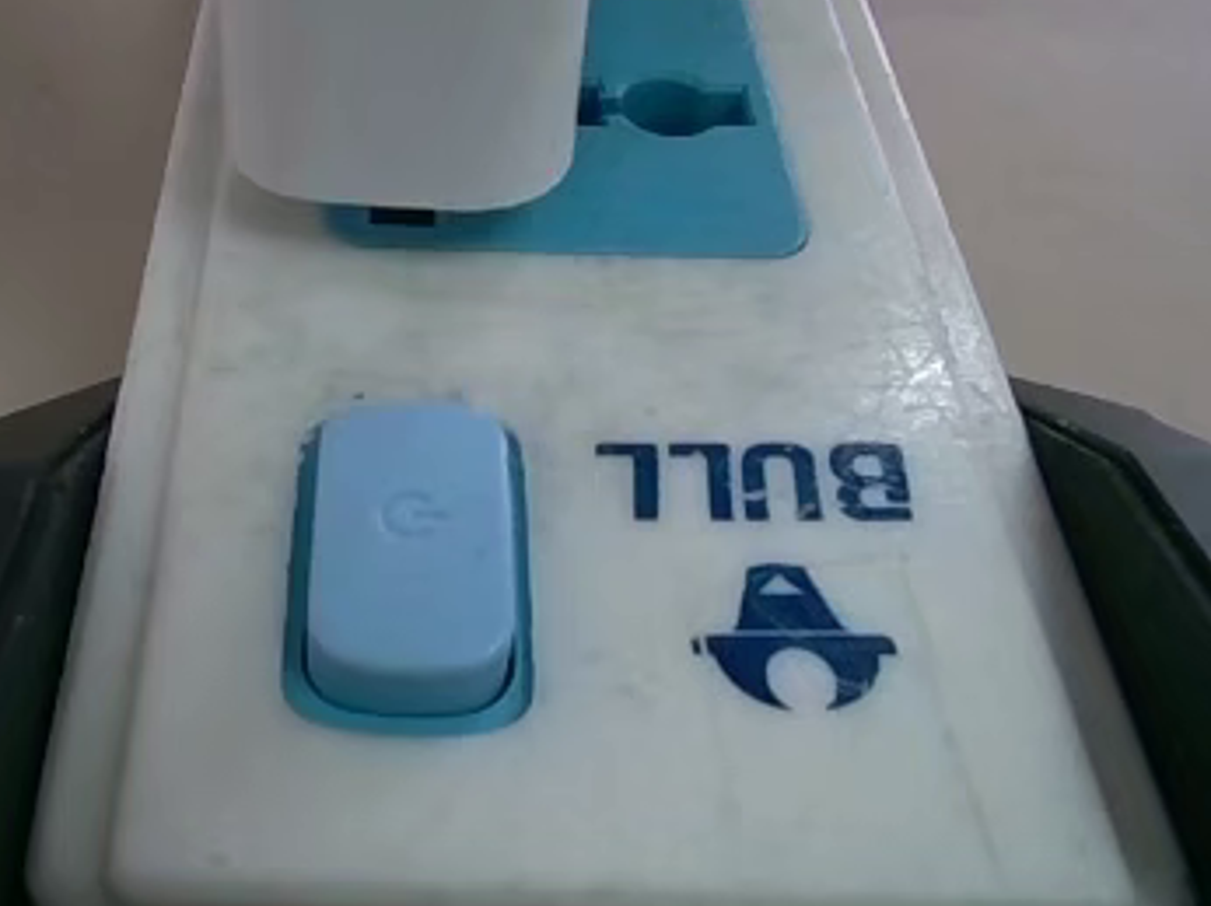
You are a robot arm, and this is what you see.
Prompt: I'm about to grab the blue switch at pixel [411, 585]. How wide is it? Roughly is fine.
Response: 12 mm.

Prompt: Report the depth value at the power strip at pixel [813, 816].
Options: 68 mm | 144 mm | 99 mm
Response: 68 mm

